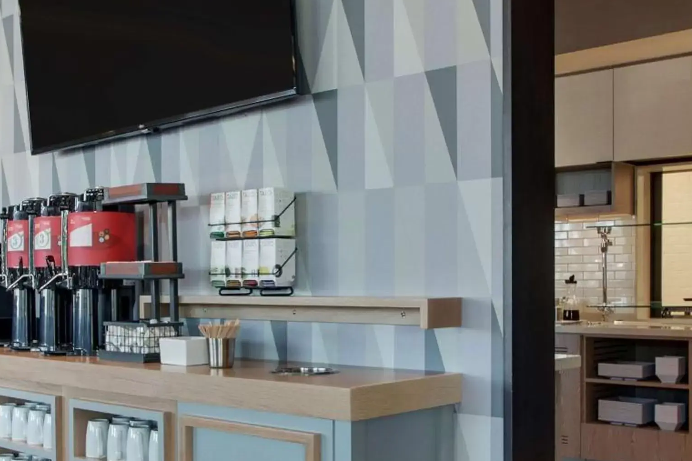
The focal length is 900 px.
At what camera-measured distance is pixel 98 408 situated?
2.70 meters

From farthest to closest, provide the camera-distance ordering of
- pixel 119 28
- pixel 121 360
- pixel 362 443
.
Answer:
pixel 119 28
pixel 121 360
pixel 362 443

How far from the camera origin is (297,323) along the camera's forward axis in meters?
2.88

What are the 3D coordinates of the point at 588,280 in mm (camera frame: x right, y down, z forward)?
(1580, 331, 6031)

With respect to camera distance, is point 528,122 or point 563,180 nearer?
point 528,122

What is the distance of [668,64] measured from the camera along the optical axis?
5.51 m

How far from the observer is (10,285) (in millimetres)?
3530

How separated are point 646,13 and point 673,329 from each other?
1.77 m

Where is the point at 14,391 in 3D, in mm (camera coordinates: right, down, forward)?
(-1152, 558, 3048)

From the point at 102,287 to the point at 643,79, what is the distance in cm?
371

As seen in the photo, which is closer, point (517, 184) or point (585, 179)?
point (517, 184)

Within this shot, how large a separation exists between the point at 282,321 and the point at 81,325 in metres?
0.81

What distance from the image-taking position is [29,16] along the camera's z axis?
12.5 ft

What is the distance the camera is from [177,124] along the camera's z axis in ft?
10.7

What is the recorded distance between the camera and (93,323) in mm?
3169

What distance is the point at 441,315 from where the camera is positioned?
92.9 inches

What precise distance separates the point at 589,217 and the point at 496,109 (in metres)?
3.60

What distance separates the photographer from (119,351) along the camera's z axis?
2.81 metres

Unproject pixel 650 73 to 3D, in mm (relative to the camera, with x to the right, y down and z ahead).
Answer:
(1810, -933, 5559)

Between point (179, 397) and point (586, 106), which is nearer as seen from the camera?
point (179, 397)

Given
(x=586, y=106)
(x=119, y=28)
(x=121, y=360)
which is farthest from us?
(x=586, y=106)

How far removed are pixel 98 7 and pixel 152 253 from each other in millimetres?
974

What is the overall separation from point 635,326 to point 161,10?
3.35 metres
